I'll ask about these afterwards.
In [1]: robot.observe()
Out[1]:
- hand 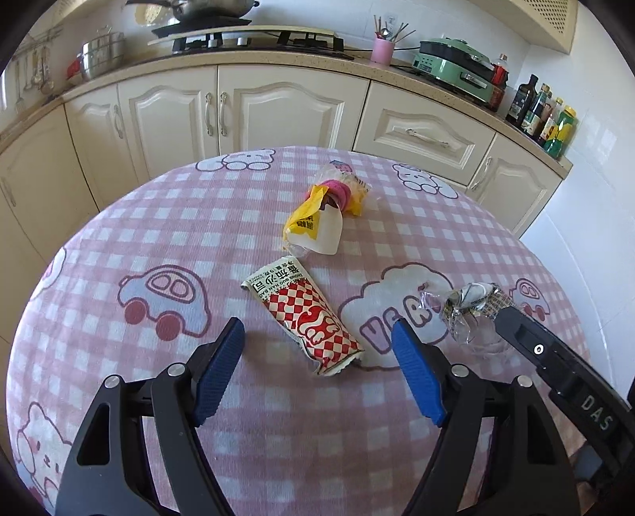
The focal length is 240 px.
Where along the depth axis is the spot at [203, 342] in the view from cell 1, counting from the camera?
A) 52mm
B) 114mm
B
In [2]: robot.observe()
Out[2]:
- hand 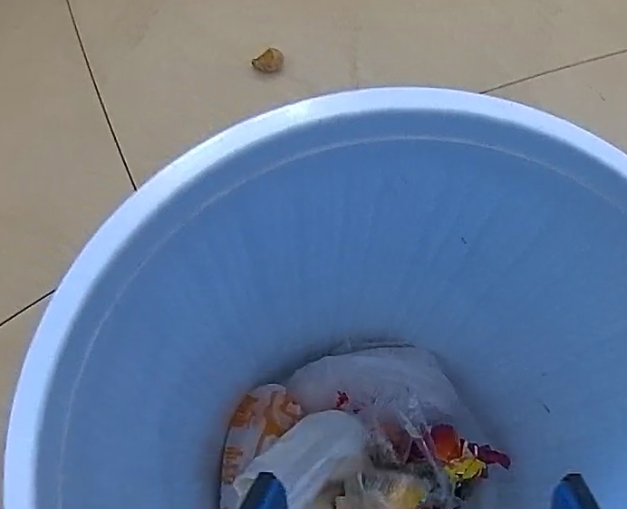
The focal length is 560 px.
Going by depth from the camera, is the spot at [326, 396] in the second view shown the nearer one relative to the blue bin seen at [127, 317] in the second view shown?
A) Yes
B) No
B
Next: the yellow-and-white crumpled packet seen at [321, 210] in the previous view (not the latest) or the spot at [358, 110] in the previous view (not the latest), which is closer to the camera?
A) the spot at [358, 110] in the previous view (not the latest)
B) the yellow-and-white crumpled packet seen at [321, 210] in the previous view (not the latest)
B
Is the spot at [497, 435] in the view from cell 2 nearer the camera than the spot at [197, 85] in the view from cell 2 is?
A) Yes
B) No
A
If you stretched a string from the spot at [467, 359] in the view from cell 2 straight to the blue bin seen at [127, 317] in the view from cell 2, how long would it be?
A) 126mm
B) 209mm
B
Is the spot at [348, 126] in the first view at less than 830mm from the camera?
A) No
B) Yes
B
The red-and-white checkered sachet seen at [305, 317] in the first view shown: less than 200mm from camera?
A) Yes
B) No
A
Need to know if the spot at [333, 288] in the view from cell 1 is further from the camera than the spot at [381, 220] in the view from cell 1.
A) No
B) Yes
A
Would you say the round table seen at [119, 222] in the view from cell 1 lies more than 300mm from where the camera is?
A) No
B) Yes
A
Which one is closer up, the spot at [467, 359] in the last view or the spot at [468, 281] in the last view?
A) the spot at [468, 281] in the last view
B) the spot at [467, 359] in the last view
A
